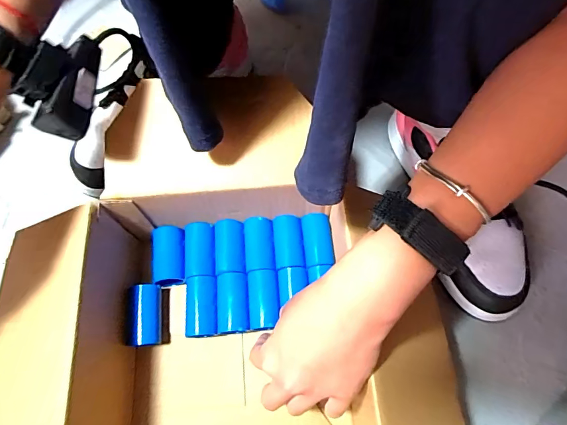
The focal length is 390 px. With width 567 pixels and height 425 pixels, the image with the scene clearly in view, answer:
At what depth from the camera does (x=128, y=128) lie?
33.6cm

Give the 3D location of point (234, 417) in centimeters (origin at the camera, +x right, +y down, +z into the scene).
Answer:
(-4.3, 18.2, 34.7)

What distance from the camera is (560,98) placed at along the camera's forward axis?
19.2 cm

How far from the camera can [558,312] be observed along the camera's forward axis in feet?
1.277

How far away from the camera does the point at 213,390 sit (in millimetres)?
356

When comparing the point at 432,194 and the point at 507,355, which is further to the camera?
the point at 507,355

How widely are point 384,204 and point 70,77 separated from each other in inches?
8.93

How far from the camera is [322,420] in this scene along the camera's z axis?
34.5 cm

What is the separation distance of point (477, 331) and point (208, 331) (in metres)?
0.263

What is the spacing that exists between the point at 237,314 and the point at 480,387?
0.240 metres

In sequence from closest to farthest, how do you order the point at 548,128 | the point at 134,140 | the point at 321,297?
the point at 548,128 < the point at 321,297 < the point at 134,140

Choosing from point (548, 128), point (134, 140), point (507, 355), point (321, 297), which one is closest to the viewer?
point (548, 128)

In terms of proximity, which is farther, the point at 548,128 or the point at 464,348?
the point at 464,348

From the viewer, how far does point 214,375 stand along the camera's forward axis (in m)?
0.363

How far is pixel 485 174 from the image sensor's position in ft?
0.695

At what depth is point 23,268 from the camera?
0.339 metres

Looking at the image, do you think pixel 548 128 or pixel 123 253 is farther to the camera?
pixel 123 253

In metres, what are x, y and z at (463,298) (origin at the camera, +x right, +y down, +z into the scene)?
(0.173, 0.083, 0.364)

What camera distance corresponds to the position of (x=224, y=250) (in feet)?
1.256

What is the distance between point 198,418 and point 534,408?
1.016 feet

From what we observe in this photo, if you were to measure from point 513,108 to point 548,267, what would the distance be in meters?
0.288

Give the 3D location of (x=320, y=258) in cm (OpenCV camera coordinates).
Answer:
(3.6, 4.5, 37.9)

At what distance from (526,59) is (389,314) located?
16.4 centimetres
